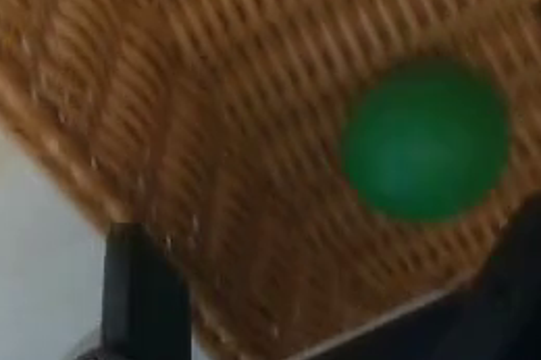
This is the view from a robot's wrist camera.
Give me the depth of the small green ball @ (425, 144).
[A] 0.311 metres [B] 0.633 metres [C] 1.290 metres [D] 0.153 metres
[A]
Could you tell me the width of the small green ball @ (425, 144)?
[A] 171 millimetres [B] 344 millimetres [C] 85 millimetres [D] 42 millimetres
[D]
